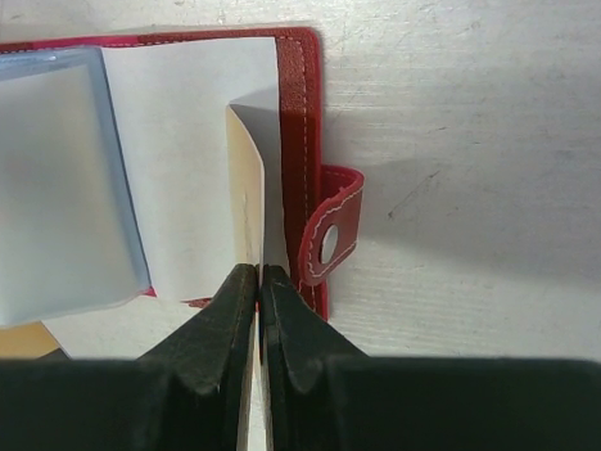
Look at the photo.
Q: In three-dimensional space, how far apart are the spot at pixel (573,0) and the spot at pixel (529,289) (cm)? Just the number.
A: 7.9
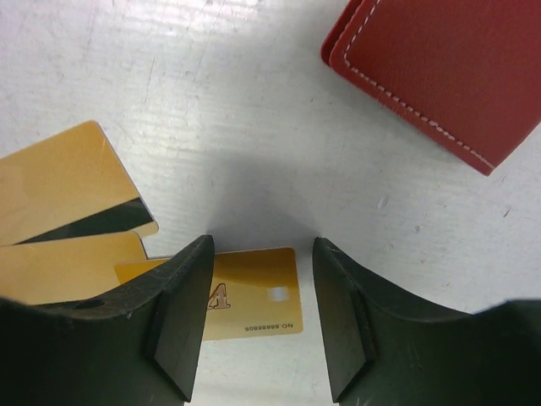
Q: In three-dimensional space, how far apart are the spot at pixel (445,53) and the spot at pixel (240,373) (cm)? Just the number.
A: 17.9
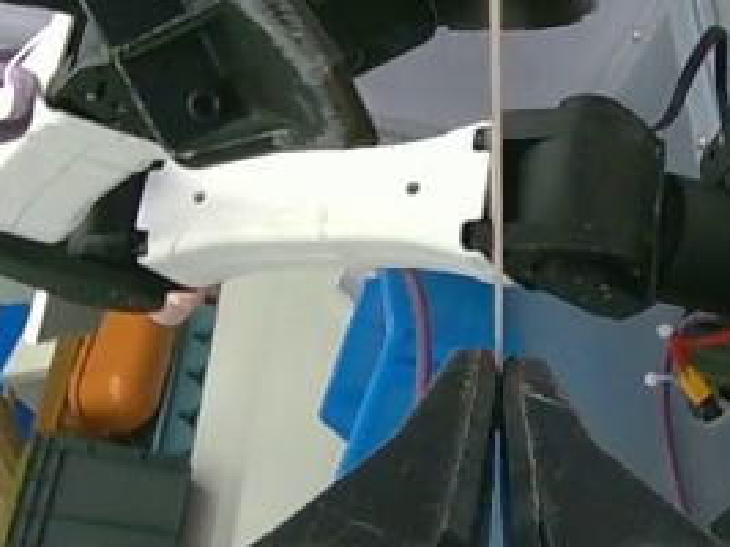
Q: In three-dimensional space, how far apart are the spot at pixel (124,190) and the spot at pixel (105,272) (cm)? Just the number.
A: 4.5
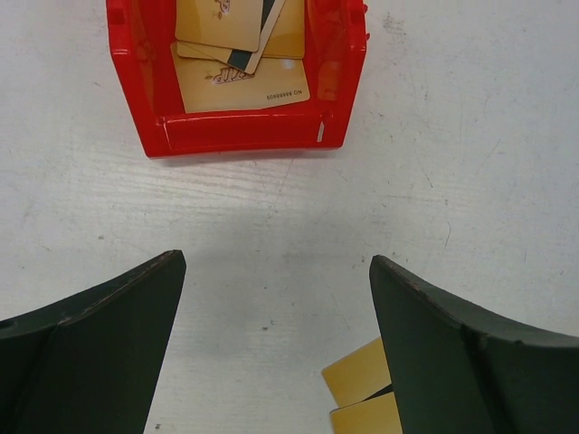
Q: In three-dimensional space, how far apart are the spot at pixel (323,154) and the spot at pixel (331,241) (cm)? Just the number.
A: 6.3
